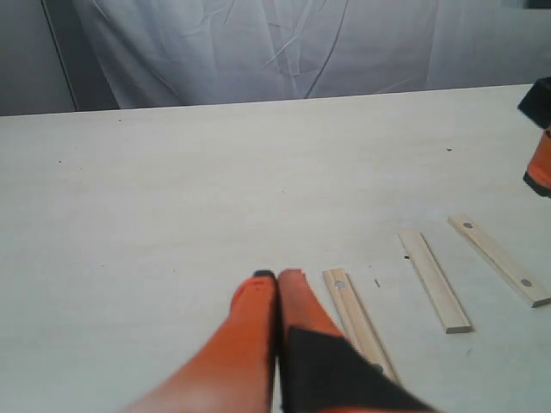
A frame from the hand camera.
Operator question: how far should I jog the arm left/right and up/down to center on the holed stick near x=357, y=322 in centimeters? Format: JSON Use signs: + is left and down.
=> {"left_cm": -6.0, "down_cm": 13.2}
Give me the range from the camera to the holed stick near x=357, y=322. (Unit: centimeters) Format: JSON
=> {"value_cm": 31.6}
